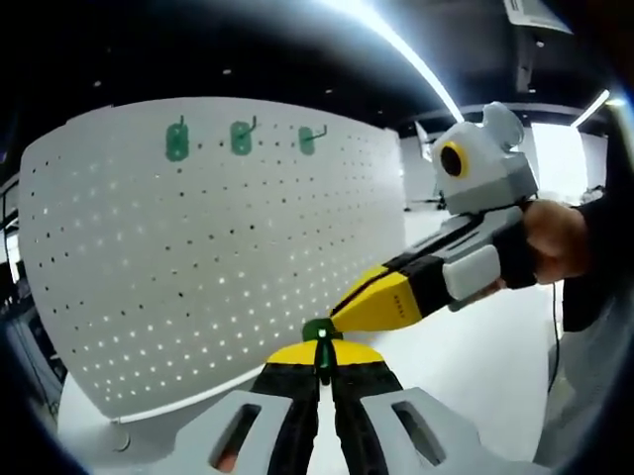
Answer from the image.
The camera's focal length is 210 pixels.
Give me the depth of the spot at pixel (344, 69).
about 210.9 centimeters
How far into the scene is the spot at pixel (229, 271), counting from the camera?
about 22.5 centimeters
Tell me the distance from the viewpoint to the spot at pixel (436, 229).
about 100.5 centimeters
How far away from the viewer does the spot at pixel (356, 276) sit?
about 38.7 centimeters
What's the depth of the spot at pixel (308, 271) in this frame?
about 30.7 centimeters
